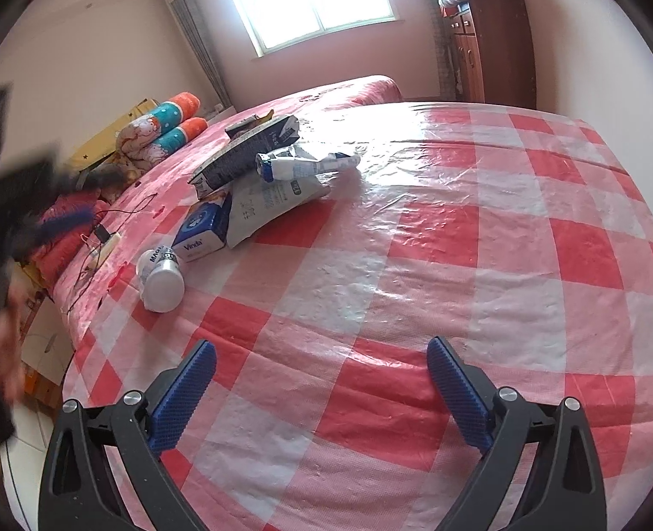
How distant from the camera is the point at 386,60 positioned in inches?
70.13

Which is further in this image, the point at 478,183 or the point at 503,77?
the point at 503,77

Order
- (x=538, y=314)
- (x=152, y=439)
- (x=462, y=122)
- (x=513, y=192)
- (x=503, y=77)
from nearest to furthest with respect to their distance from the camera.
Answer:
(x=152, y=439), (x=538, y=314), (x=513, y=192), (x=462, y=122), (x=503, y=77)

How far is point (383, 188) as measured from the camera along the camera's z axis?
0.21 meters

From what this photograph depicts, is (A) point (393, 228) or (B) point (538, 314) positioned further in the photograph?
(A) point (393, 228)

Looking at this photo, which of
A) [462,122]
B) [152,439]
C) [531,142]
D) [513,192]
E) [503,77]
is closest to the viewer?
[152,439]

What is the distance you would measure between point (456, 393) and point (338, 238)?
0.13 metres

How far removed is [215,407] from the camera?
12.9 centimetres

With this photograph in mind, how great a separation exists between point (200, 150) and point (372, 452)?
4.486ft

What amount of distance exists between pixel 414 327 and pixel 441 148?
0.632 ft

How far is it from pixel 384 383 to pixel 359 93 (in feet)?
3.58

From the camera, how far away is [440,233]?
0.16 metres

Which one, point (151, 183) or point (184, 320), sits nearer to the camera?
point (184, 320)

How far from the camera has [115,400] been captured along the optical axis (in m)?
0.15

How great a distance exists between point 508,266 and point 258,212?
19.3cm

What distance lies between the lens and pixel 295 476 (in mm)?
93

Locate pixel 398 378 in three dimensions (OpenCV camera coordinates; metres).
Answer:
(0.034, 0.053, 0.112)

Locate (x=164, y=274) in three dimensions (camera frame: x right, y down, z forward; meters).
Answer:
(-0.134, 0.008, 0.188)

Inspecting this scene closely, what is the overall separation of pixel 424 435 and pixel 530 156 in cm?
25.6

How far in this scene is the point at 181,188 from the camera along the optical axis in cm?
76.5

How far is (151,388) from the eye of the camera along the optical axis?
0.232 feet

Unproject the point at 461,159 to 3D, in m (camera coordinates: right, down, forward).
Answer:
(0.126, -0.098, 0.207)

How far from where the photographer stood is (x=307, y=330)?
146 mm
